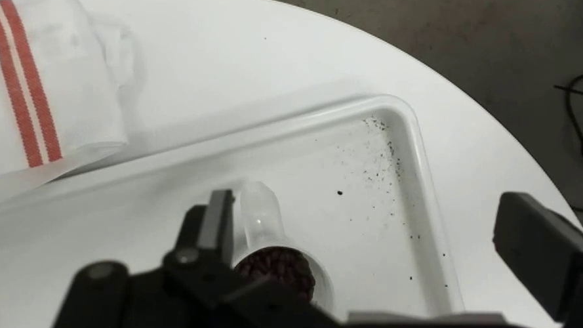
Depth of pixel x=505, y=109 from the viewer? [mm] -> Depth: 1318 mm.
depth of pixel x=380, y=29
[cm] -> Estimated at 127.7 cm.
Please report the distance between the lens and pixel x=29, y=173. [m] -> The camera is 0.361 m from pixel x=29, y=173.
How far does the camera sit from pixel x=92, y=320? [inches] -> Around 3.6 in.
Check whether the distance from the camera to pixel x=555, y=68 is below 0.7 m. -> no
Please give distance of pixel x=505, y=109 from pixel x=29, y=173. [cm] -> About 124.1 cm apart.
